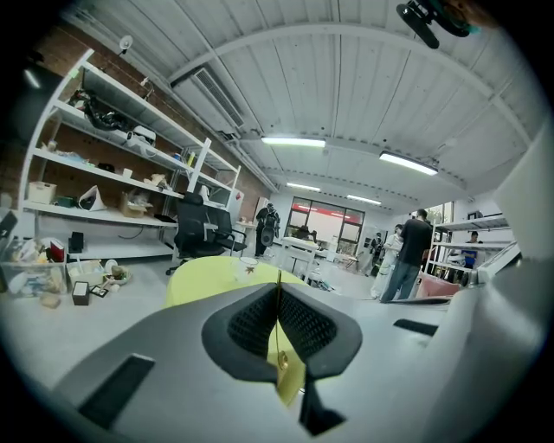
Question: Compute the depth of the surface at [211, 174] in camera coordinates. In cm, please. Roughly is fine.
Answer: 329

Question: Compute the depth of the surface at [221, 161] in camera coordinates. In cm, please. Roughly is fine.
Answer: 268

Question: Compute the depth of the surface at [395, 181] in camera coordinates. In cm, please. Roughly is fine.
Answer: 342

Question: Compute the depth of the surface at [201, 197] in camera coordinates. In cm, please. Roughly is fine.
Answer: 216

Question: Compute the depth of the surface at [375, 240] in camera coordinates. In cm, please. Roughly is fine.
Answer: 492

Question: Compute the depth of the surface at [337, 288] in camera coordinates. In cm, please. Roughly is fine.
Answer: 302

